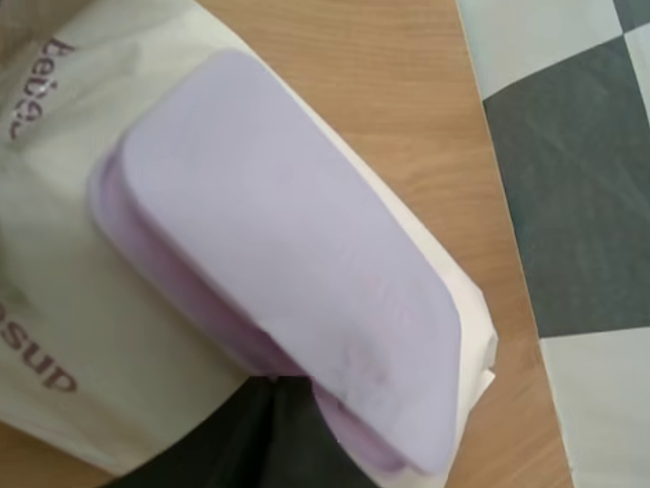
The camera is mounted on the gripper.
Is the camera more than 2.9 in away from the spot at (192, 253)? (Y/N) Y
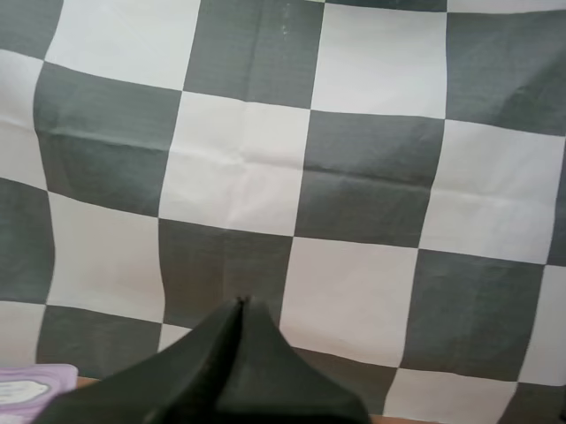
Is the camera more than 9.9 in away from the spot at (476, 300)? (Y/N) Y
